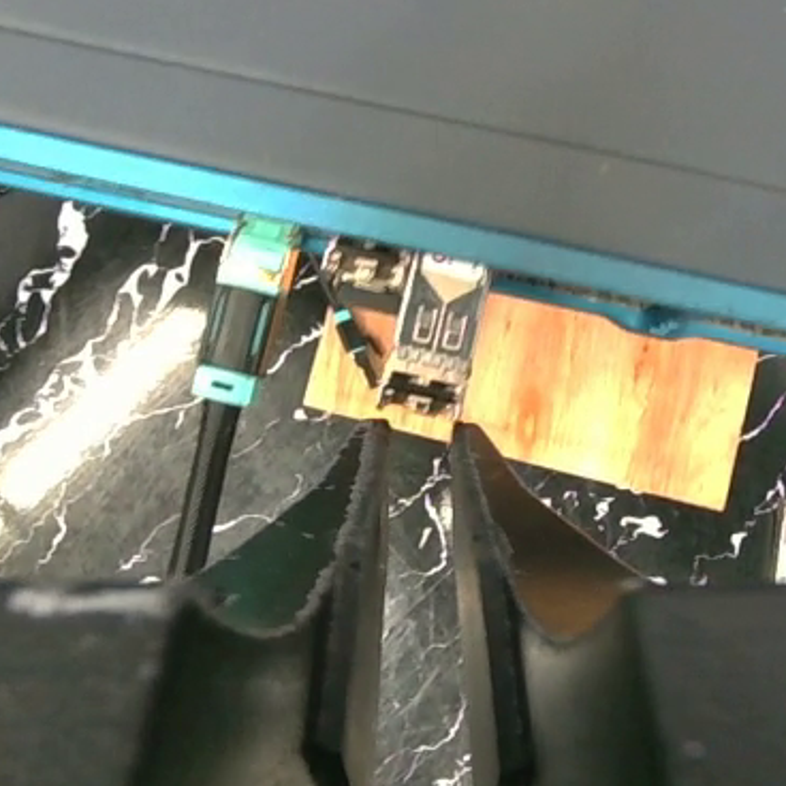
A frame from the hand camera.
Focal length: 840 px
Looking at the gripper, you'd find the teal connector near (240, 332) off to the left in this shot.
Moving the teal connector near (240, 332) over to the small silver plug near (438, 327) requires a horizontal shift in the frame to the right.
